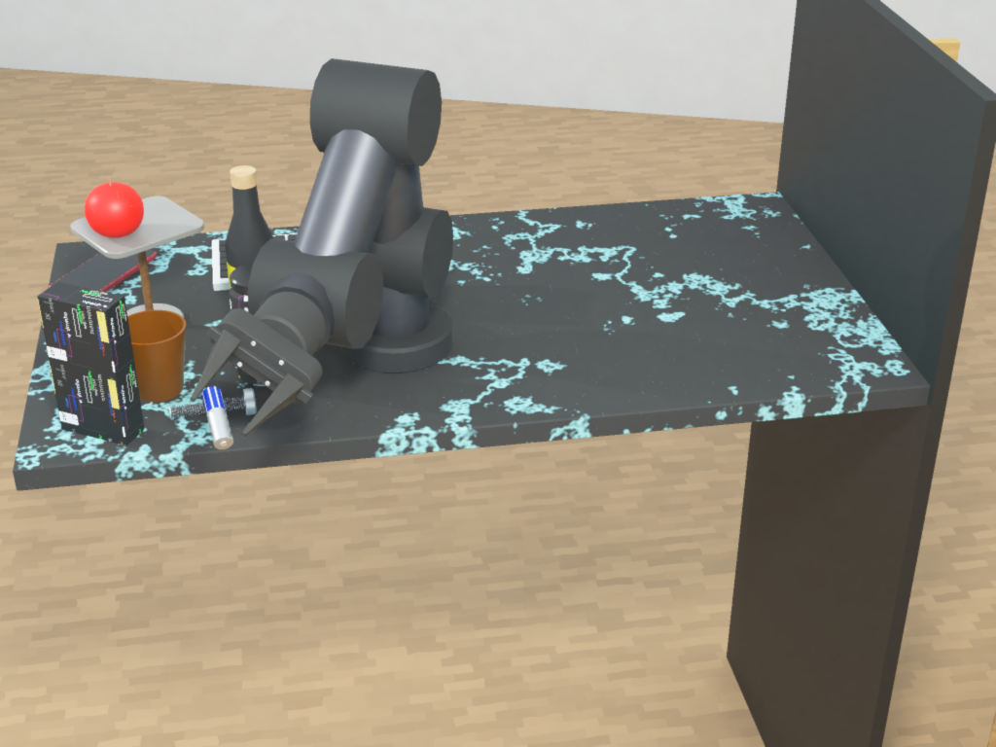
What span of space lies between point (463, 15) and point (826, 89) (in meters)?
3.131

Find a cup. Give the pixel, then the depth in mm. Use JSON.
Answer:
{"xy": [159, 353], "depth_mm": 1706}

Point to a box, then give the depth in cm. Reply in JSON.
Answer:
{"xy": [91, 362], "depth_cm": 162.5}

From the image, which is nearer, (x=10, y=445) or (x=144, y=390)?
(x=144, y=390)

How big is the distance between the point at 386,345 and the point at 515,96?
3451mm

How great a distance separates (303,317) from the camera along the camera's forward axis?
154.1 centimetres

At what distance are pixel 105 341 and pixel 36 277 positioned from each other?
2.583 meters

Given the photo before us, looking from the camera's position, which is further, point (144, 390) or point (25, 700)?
point (25, 700)

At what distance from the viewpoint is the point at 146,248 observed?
1.785m

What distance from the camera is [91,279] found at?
6.538ft

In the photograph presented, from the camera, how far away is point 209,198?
4.468 m

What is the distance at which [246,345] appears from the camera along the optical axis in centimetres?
150.3

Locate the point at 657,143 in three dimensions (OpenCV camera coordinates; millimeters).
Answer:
(517, -748, 4830)

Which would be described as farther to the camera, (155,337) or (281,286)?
(155,337)

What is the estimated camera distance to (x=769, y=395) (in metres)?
1.762

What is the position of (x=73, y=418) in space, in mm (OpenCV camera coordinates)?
(-481, 51, 1682)

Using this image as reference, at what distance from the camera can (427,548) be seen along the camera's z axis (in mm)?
3035

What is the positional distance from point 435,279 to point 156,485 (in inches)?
64.05

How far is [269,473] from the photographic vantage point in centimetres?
325.9
